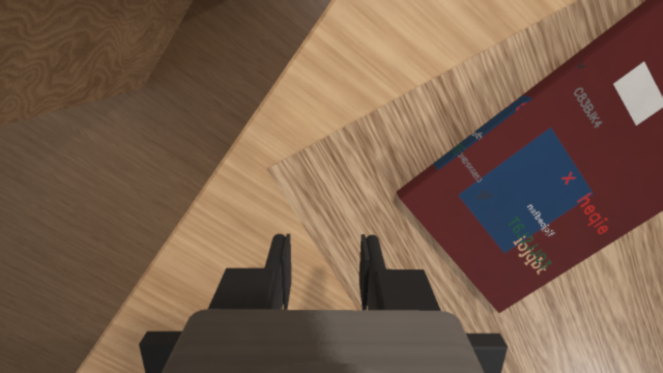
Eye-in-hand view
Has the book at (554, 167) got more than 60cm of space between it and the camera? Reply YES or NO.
NO.
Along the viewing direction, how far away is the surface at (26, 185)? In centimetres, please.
118.0
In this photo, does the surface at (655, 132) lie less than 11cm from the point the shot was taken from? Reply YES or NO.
NO.
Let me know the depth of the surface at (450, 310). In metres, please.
0.283
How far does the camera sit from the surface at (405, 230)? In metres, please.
0.257
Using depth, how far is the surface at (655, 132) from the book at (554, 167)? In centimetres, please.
6.1
